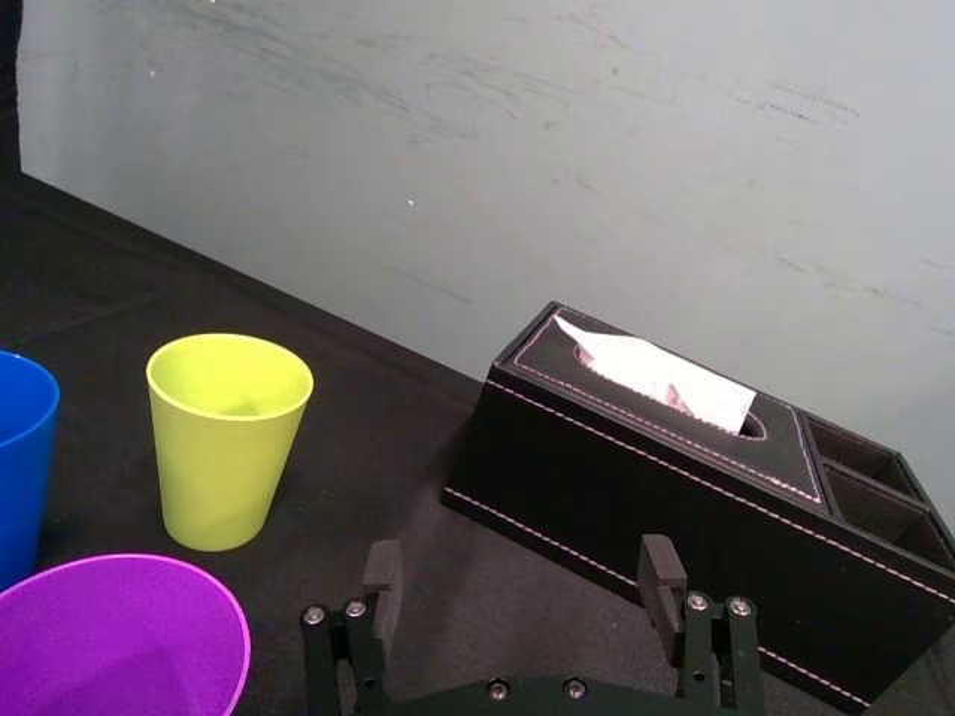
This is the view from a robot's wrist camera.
Q: What's the real length of the yellow-green cup @ 230,394, longest dimension? Tell me briefly.
A: 94 mm end to end.
Q: From the camera, how far is the black tissue box @ 791,513? Tell me briefly.
A: The black tissue box @ 791,513 sits about 265 mm away.
Q: How far apart are the black tissue box @ 791,513 and the blue cup @ 27,387 in real space, point to point? Tell me briefly.
A: About 315 mm, straight-line.
Q: Which has the lower depth value, the blue cup @ 27,387 or the purple cup @ 141,634? Tell me briefly.
A: Closer: the purple cup
Q: need width of the yellow-green cup @ 230,394
Tell me briefly.
A: 55 mm wide.
